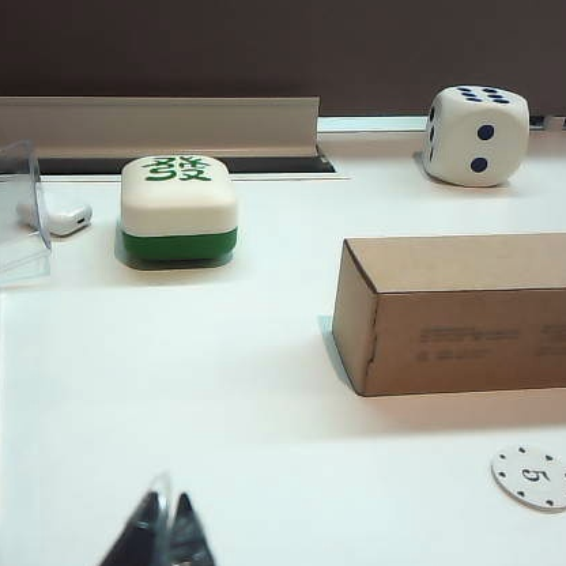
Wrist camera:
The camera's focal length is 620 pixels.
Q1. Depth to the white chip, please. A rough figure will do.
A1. Roughly 29 centimeters from the viewpoint.

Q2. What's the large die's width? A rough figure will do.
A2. 10 centimeters, roughly.

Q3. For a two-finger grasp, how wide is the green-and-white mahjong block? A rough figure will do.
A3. I'd put it at 8 centimeters.

